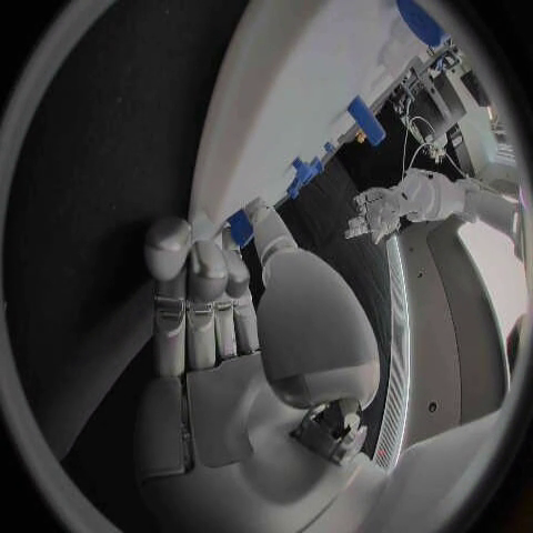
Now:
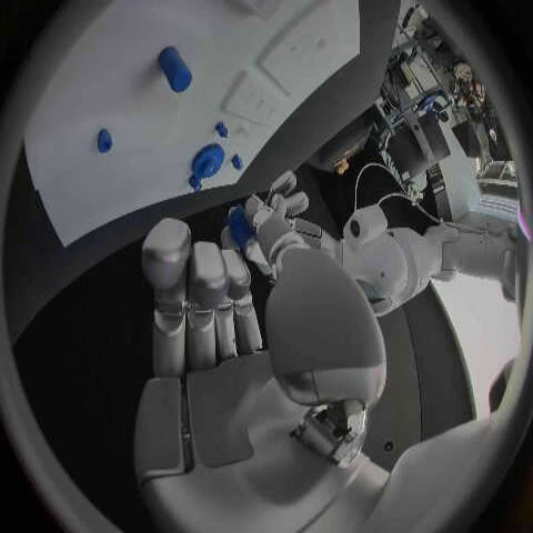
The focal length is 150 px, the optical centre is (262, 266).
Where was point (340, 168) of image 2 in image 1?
[359, 137]
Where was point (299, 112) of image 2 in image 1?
hidden
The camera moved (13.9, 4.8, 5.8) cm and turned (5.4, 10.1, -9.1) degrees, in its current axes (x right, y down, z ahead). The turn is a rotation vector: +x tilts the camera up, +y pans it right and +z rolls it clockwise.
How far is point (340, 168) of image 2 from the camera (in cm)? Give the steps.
Match in image 1: (359, 137)
Lens distortion: too large to triangulate
Depth by eye: about 175.4 cm
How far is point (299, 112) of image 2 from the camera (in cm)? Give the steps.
Match in image 1: hidden, so can't triangulate
Depth by eye: about 25.6 cm
